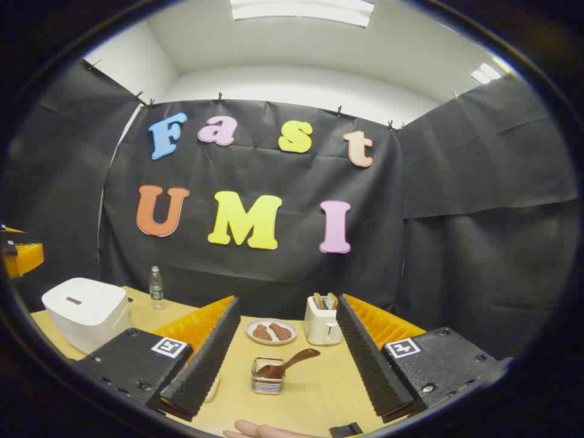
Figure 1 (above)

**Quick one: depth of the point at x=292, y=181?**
104.6 cm

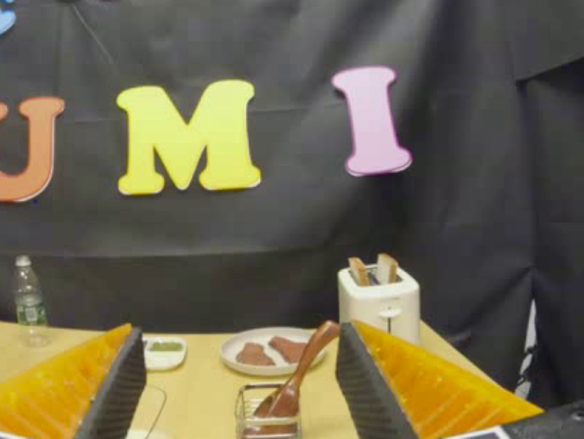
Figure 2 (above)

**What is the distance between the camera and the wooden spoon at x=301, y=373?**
52.8 cm

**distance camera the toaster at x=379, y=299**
74.4 cm

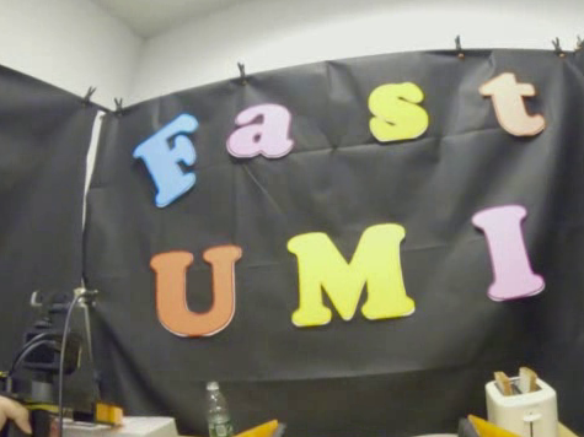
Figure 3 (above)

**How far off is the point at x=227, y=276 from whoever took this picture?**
119.2 cm

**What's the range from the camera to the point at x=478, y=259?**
99.9 cm

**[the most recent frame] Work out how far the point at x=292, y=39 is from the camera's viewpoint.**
171.0 cm

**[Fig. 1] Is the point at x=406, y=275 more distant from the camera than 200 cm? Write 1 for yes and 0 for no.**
0

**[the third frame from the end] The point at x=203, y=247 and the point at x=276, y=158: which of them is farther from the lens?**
the point at x=276, y=158

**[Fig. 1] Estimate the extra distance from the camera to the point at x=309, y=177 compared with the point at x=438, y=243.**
31.2 cm

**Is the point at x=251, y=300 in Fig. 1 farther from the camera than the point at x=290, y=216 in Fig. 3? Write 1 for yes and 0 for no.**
0

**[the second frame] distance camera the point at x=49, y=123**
101.8 cm

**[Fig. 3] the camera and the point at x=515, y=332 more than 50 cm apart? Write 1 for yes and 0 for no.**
1

